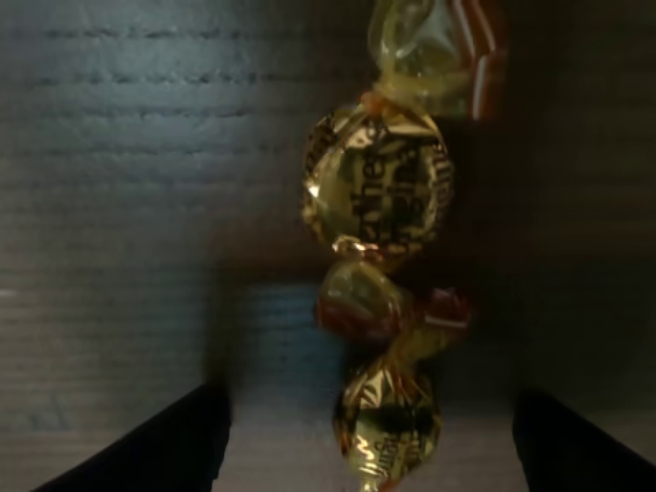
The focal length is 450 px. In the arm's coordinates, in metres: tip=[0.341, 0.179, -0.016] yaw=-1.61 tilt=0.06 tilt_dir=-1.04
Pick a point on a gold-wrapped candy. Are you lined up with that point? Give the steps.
Gold-wrapped candy: pixel (380, 170)
Spot straight below the gripper: (377, 387)
Gap right in the image ≈ -0.002 m
Gap up in the image ≈ 0.055 m
Image right, in the arm's axes = (cos(yaw), sin(yaw)) = (cos(-1.61), sin(-1.61)) = (-0.039, -0.999)
Image up, in the arm's axes = (-sin(yaw), cos(yaw)) = (0.999, -0.039)
Move = gap right × image right + gap up × image up = -0.002 × (-0.039, -0.999) + 0.055 × (0.999, -0.039) = (0.055, 0.000) m
New position = tip + move = (0.341, 0.179) + (0.055, 0.000) = (0.396, 0.179) m
Distance to move = √(0.055² + 0.000²) = 0.055 m
Lined up (within 0.02 m)? 0.055 ≥ 0.02, so no
